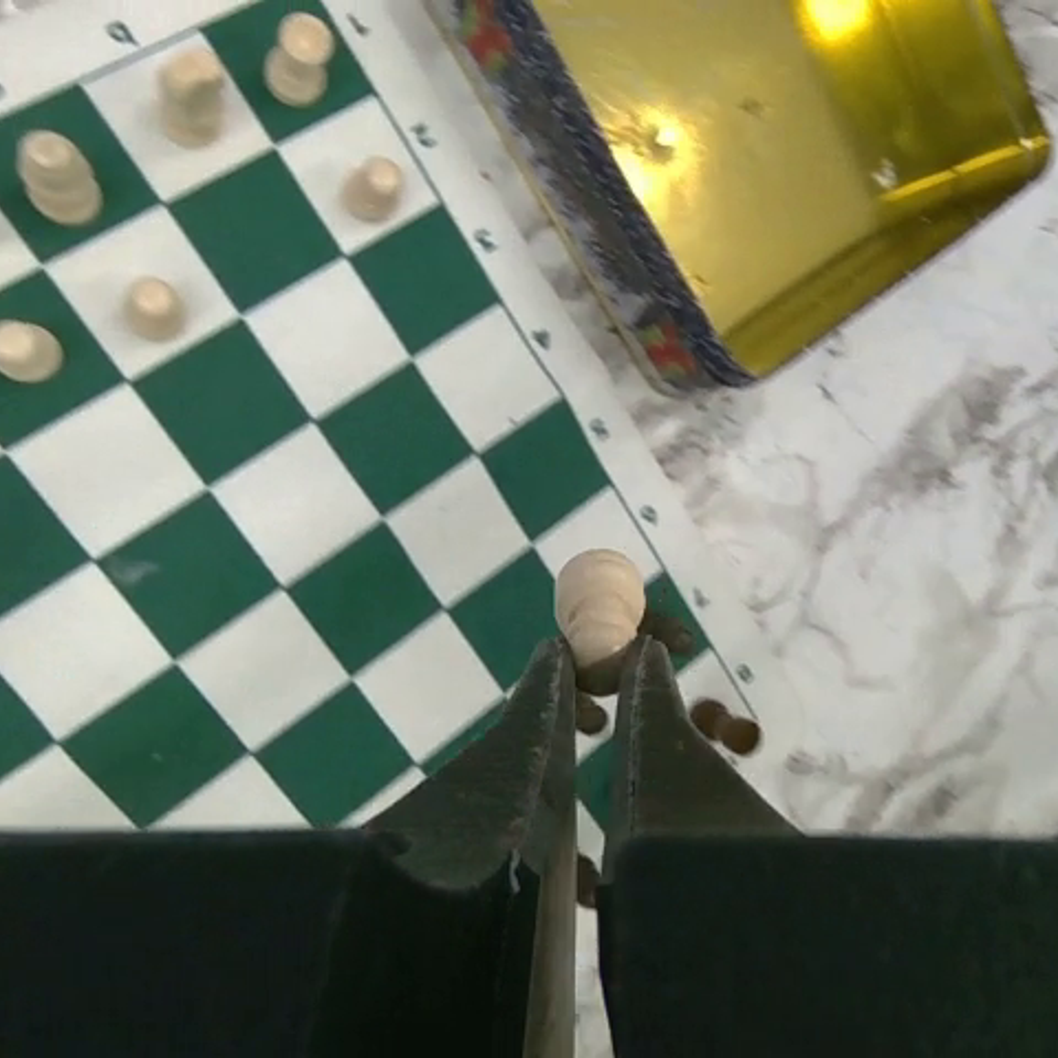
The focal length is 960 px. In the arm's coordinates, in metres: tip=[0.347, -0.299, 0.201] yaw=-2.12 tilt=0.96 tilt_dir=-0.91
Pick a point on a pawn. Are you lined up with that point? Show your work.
Pawn: at (23, 347)
Where the gripper would land, going straight down: (378, 599)
Error right in the picture ≈ -0.096 m
Error up in the picture ≈ 0.070 m
Picture right, in the arm's axes = (cos(yaw), sin(yaw)) = (cos(-2.12), sin(-2.12)) = (-0.522, -0.853)
Picture up, in the arm's axes = (-sin(yaw), cos(yaw)) = (0.853, -0.522)
Move = error right * picture right + error up * picture up = -0.096 * (-0.522, -0.853) + 0.070 * (0.853, -0.522) = (0.110, 0.045) m
Goal = tip + move = (0.347, -0.299) + (0.110, 0.045) = (0.457, -0.254) m
Length of the move = sqrt(0.110^2 + 0.045^2) = 0.119 m
Lined up (within 0.02 m)? 0.119 >= 0.02, so no
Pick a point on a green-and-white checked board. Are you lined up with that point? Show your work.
Green-and-white checked board: at (173, 611)
Where the gripper would land, going straight down: (378, 599)
Error right in the picture ≈ -0.060 m
Error up in the picture ≈ -0.002 m
Picture right, in the arm's axes = (cos(yaw), sin(yaw)) = (cos(-2.12), sin(-2.12)) = (-0.522, -0.853)
Picture up, in the arm's axes = (-sin(yaw), cos(yaw)) = (0.853, -0.522)
Move = error right * picture right + error up * picture up = -0.060 * (-0.522, -0.853) + (-0.002) * (0.853, -0.522) = (0.030, 0.052) m
Goal = tip + move = (0.347, -0.299) + (0.030, 0.052) = (0.377, -0.247) m
Length of the move = sqrt(0.030^2 + 0.052^2) = 0.060 m
Lined up (within 0.02 m)? 0.060 >= 0.02, so no
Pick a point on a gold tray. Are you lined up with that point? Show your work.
Gold tray: at (816, 137)
Where the gripper would land, going straight down: (378, 599)
Error right in the picture ≈ 0.163 m
Error up in the picture ≈ 0.174 m
Picture right, in the arm's axes = (cos(yaw), sin(yaw)) = (cos(-2.12), sin(-2.12)) = (-0.522, -0.853)
Picture up, in the arm's axes = (-sin(yaw), cos(yaw)) = (0.853, -0.522)
Move = error right * picture right + error up * picture up = 0.163 * (-0.522, -0.853) + 0.174 * (0.853, -0.522) = (0.063, -0.230) m
Goal = tip + move = (0.347, -0.299) + (0.063, -0.230) = (0.410, -0.529) m
Length of the move = sqrt(0.063^2 + (-0.230)^2) = 0.238 m
Lined up (within 0.02 m)? 0.238 >= 0.02, so no
